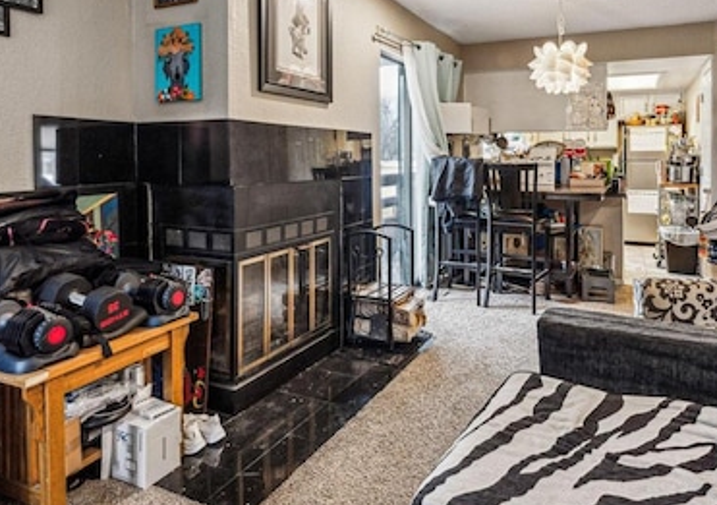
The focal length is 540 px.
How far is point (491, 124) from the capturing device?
546 cm

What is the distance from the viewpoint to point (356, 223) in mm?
3548

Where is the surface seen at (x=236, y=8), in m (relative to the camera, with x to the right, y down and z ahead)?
(-0.57, -1.15, 2.46)

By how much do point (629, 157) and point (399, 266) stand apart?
449 cm

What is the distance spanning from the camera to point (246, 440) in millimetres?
2426

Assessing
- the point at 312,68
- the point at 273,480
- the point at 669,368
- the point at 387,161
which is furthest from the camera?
the point at 387,161

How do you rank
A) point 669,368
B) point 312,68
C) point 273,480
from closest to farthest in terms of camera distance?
point 669,368
point 273,480
point 312,68

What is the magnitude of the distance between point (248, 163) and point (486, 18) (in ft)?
9.71

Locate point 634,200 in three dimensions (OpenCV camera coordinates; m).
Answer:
(3.84, -0.73, 7.06)

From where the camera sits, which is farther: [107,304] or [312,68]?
[312,68]

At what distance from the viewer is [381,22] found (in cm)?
380

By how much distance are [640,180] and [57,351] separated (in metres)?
7.32

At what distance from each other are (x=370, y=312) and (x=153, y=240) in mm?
1323

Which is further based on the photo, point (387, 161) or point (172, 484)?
point (387, 161)

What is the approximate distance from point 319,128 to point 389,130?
58.1 inches

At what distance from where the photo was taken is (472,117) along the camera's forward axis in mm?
4959

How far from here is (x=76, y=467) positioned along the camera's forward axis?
2.08 metres

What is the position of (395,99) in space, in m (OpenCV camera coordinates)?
(0.33, -1.33, 4.50)

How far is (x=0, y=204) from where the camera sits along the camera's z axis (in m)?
2.16

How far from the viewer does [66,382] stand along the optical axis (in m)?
1.87

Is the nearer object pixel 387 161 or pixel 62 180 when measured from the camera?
pixel 62 180

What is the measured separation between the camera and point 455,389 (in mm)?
2824

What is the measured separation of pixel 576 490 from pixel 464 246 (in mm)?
3640
